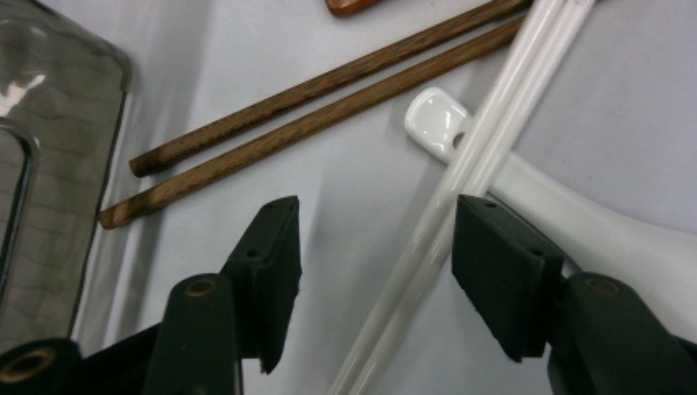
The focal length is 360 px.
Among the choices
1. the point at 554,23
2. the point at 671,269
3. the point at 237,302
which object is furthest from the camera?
the point at 554,23

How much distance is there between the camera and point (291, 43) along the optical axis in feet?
0.400

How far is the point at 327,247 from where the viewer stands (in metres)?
0.122

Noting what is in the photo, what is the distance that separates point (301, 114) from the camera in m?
0.122

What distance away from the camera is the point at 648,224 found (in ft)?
0.363

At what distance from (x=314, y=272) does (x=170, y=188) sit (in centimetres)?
5.7

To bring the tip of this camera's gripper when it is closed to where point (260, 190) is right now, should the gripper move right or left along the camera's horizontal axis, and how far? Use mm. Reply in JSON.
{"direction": "left", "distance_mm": 40}

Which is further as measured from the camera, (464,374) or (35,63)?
(464,374)

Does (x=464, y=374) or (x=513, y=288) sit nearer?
(x=513, y=288)

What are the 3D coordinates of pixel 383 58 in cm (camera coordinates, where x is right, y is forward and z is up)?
(1.1, 11.5, 4.5)

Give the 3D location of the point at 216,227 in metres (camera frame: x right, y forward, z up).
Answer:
(-0.047, 0.126, -0.011)

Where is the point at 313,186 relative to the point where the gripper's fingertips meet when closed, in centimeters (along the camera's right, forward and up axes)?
(-2.2, 0.9, 1.1)

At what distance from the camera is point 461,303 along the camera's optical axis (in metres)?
0.118

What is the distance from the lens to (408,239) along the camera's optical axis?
11.9 cm

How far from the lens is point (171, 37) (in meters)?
0.126

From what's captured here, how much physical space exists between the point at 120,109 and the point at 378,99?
0.296ft

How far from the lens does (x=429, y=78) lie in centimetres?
11.5

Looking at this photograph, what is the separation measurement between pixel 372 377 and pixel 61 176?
0.117 m

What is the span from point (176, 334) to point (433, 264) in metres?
0.084

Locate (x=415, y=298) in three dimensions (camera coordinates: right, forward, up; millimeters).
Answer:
(22, 119, -34)

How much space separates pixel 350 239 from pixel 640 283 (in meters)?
0.082

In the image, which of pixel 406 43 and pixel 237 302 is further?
pixel 406 43

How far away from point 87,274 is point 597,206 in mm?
176

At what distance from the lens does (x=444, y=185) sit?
0.117 meters

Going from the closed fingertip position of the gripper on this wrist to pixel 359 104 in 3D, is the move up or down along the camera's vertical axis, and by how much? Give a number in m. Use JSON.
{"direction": "up", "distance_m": 0.038}

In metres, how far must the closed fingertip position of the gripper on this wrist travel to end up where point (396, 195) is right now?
0.012

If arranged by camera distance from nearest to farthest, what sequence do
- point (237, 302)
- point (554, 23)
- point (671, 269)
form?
point (237, 302)
point (671, 269)
point (554, 23)
